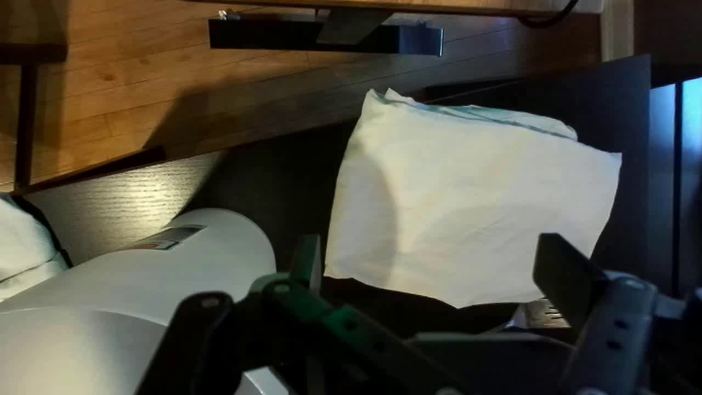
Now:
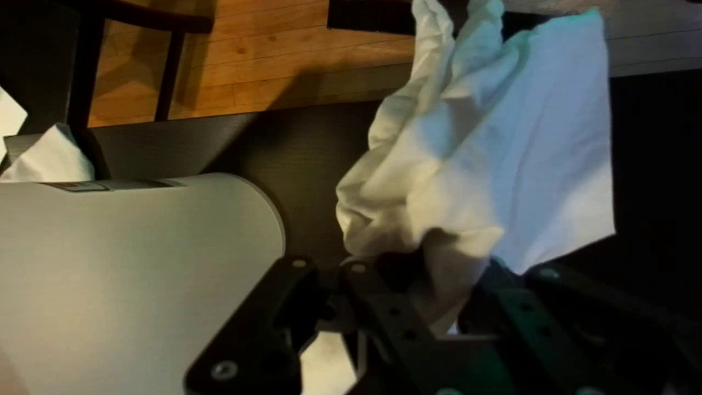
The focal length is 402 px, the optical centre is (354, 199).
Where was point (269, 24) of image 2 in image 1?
[137, 47]
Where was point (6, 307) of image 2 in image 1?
hidden
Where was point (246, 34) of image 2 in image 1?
[111, 60]
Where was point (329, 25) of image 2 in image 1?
[212, 46]
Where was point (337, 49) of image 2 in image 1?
[219, 67]
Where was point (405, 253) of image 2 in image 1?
moved
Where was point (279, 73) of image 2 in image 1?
[159, 97]
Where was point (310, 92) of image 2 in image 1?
[197, 112]
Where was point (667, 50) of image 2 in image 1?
[491, 47]
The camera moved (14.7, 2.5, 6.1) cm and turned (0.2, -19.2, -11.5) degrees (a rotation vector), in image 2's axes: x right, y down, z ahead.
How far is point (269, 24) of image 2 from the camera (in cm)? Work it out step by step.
In image 1: (137, 47)
Lens distortion: small
With the camera's turn undone = (137, 47) rotated by (-0.2, 19.2, 11.5) degrees = (318, 40)
Parallax in x = 318 - 269 = 49 px
Pixels from centre = 318 - 354 = -36 px
Depth = (focal length * move right - pixels from centre * move ahead) / parallax = (402 * 14.7 - (-36) * 6.1) / 49 = (5909.4 - (-219.6)) / 49 = 6129 / 49 = 125.1 cm
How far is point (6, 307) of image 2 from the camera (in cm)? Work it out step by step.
In image 1: hidden, so can't triangulate
Depth: about 18.4 cm
